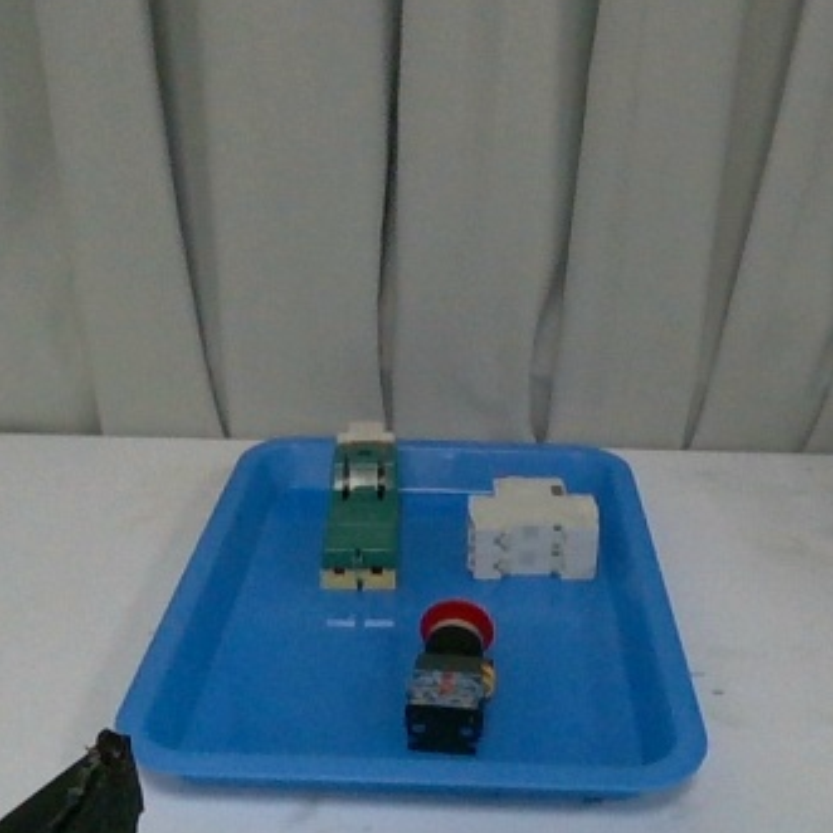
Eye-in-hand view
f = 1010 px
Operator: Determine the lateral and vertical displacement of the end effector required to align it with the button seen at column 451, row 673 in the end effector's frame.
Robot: left by 0.001 meters; down by 0.224 meters
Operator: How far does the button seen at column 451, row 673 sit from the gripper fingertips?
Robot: 0.381 meters
